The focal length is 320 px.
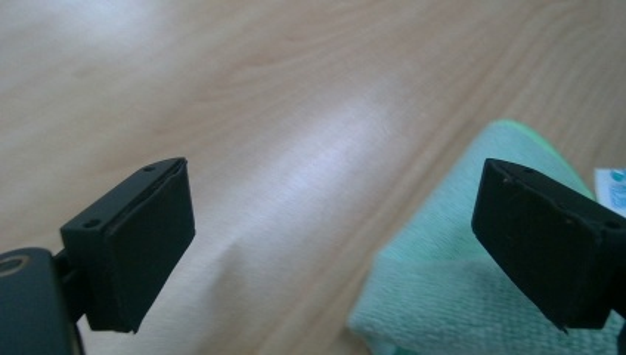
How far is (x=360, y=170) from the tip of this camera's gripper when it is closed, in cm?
5.8

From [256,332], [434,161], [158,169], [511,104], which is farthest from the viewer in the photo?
[511,104]

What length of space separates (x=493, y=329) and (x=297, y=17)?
0.632 ft

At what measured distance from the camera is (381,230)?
15.1 cm

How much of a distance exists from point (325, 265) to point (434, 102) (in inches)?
4.40

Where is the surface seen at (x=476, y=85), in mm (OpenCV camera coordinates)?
(98, -56, 192)

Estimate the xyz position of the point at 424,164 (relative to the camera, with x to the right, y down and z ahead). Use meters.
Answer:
(0.058, -0.007, 0.167)

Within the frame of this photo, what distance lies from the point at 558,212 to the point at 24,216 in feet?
0.633

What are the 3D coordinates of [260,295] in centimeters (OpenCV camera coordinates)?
(-2.2, 4.9, 13.5)

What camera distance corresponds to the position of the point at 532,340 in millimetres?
88

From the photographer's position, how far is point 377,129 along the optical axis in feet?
0.567

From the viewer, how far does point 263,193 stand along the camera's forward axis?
0.153m

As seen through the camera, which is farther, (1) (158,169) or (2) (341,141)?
(2) (341,141)

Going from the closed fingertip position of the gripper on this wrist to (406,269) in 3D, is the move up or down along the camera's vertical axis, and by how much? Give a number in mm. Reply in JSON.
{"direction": "down", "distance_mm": 39}

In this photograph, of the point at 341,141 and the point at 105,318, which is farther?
the point at 341,141

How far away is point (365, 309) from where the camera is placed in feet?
0.372

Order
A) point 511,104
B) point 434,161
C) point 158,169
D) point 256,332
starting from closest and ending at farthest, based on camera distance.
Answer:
point 158,169, point 256,332, point 434,161, point 511,104

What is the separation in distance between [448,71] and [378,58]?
4.3cm

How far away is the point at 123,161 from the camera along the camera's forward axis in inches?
6.06

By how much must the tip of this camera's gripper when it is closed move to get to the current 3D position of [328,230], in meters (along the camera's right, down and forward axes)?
(0.002, 0.029, 0.041)

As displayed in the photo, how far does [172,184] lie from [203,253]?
66mm

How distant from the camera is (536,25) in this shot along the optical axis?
219 millimetres

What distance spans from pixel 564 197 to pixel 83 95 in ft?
0.676

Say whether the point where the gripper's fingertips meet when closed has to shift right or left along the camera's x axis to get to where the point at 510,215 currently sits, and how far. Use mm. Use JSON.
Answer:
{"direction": "right", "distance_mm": 45}

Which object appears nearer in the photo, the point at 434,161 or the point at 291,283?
the point at 291,283

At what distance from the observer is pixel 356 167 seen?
0.163 metres

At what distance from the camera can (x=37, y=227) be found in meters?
0.139
